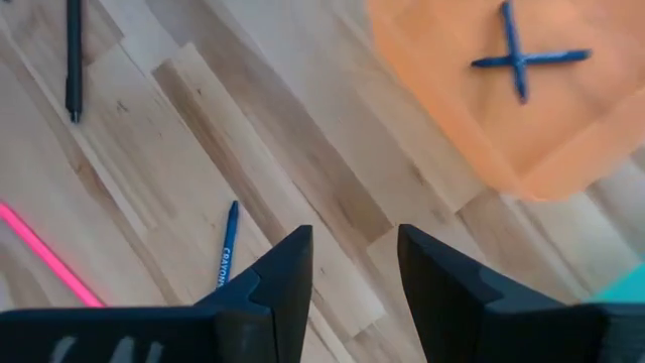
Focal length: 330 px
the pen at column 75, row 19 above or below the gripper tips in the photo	above
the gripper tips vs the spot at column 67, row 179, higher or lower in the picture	lower
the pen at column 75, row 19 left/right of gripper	left
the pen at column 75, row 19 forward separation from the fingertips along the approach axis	22.2 centimeters
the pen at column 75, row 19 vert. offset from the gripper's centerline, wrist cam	up 9.0 centimeters
